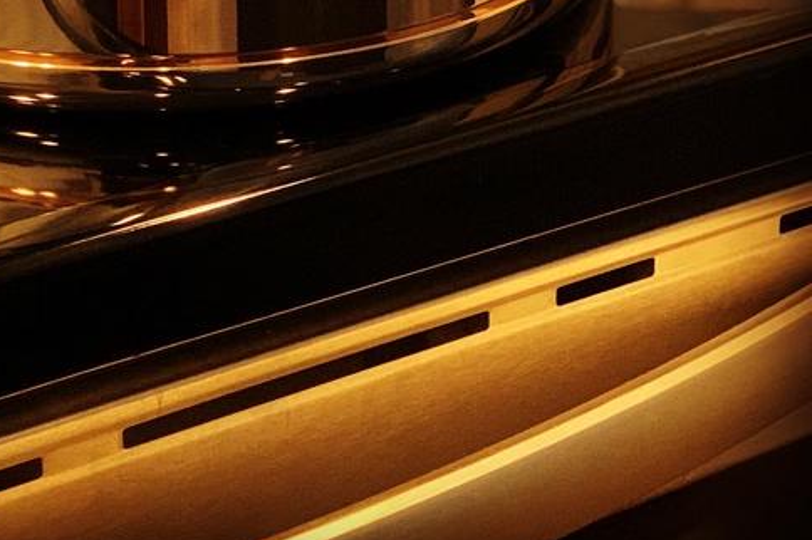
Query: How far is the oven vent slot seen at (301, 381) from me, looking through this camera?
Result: Roughly 80.5 cm.
